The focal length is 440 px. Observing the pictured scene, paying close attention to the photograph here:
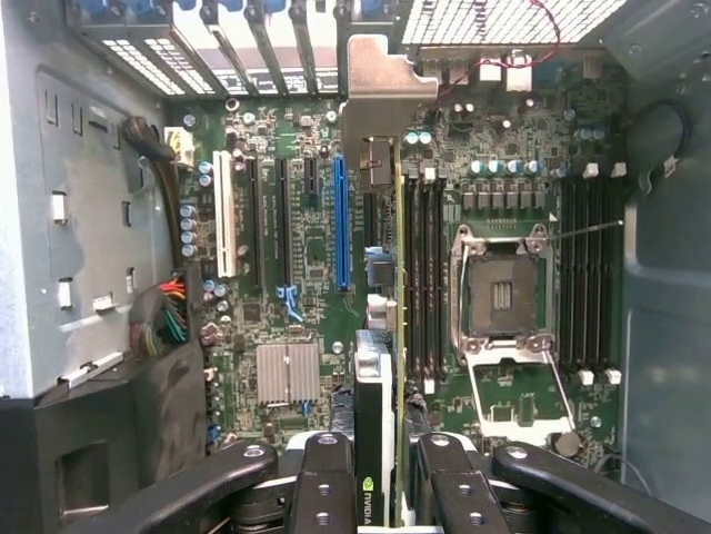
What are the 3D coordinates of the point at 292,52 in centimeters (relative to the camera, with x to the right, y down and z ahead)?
(-3.3, -11.9, 23.5)

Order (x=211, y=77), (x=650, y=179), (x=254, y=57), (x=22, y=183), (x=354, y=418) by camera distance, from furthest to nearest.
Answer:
(x=650, y=179)
(x=211, y=77)
(x=254, y=57)
(x=22, y=183)
(x=354, y=418)

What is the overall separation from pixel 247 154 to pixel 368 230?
0.333ft

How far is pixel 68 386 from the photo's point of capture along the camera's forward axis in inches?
7.48

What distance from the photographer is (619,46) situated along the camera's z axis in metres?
0.253

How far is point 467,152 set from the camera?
312mm

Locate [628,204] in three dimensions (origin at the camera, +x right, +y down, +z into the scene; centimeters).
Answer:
(19.9, -5.0, 31.6)

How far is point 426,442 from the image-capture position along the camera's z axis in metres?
0.108

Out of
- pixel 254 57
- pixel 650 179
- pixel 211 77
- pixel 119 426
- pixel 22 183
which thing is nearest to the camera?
pixel 22 183

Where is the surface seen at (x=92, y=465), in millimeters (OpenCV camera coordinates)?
(-115, 85, 190)

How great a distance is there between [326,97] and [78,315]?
20.6 centimetres

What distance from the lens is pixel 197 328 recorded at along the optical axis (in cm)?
30.5

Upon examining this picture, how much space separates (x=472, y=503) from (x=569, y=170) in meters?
0.295

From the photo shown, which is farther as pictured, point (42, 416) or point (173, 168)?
point (173, 168)

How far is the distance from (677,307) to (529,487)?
0.246 meters

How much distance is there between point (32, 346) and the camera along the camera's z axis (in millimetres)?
173

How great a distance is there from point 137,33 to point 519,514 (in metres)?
0.242

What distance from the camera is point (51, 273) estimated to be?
18.6 cm

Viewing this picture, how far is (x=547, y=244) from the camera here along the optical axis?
12.48 inches

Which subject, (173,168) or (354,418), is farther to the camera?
(173,168)

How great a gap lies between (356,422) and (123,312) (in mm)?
179

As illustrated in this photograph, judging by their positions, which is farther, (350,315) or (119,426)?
(350,315)

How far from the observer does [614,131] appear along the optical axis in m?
0.313
